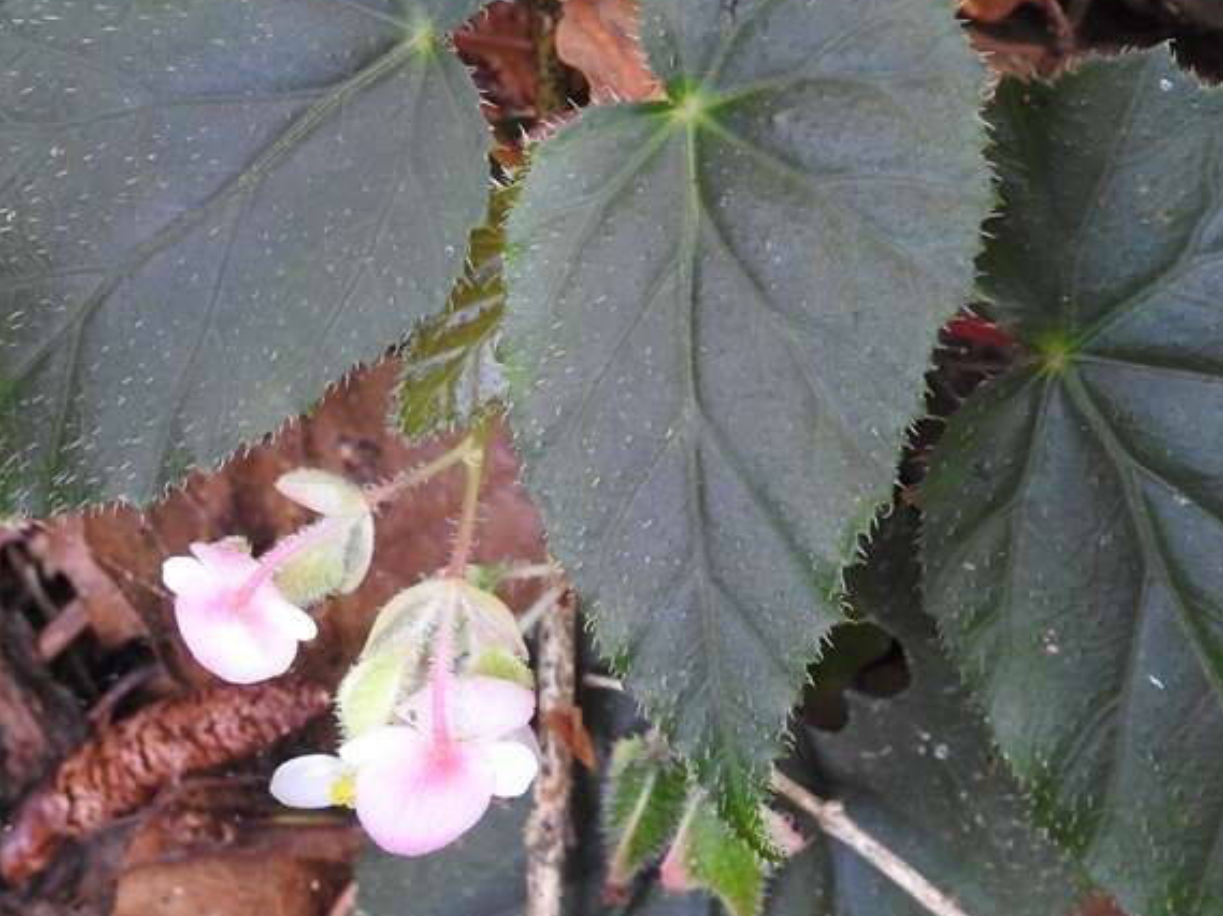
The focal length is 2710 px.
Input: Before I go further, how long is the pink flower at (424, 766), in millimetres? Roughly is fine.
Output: 24
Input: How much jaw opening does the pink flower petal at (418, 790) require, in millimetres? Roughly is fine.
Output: 12
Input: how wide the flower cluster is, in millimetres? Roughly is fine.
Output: 38
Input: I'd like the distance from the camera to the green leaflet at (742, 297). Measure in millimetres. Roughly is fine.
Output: 254
